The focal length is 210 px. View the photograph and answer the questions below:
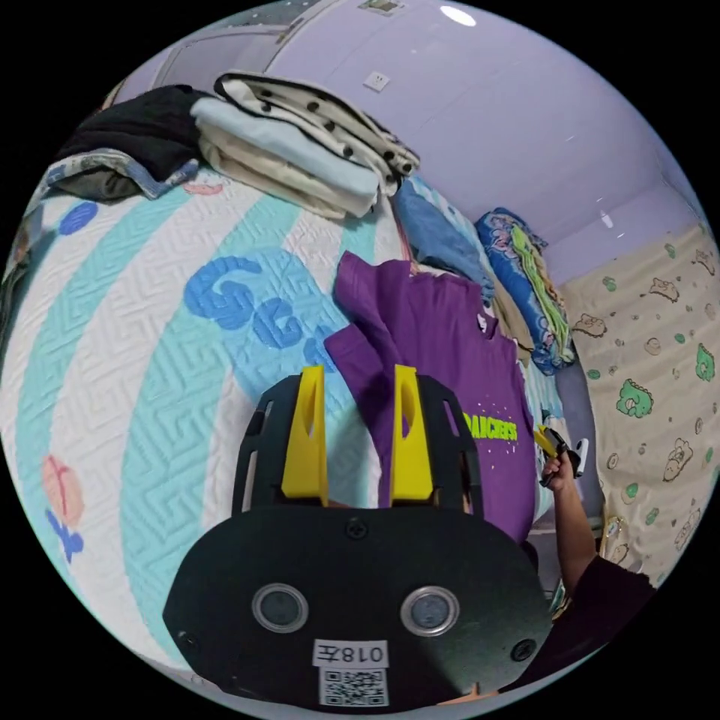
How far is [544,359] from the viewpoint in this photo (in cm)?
90.9

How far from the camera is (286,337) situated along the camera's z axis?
0.216 metres

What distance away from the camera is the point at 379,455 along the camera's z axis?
22.9cm

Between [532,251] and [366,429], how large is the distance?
1580 mm

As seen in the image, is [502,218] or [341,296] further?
[502,218]

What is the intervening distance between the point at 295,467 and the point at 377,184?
1.286ft

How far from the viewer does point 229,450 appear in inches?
5.62

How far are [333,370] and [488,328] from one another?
52.2cm

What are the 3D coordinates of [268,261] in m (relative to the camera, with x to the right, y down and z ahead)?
(-0.117, -0.130, 0.227)

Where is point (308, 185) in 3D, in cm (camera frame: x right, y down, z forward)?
(-8.5, -28.3, 25.2)

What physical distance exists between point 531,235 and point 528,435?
4.951 feet

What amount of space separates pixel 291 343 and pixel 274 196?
10.74 inches

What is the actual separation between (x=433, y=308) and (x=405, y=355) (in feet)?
0.465

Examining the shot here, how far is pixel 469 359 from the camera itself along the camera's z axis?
41.9cm

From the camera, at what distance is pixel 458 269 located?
1.367 ft

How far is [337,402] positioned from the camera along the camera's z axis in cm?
22.3

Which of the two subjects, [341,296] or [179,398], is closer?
[179,398]

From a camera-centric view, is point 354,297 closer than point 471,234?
Yes

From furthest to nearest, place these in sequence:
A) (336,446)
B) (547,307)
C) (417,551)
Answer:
1. (547,307)
2. (336,446)
3. (417,551)

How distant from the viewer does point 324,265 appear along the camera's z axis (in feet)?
0.922

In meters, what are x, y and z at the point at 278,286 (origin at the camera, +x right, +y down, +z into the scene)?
(-0.099, -0.094, 0.227)

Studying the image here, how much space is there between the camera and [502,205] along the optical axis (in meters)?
1.022

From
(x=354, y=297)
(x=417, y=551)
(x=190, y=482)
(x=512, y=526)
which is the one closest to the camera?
(x=417, y=551)
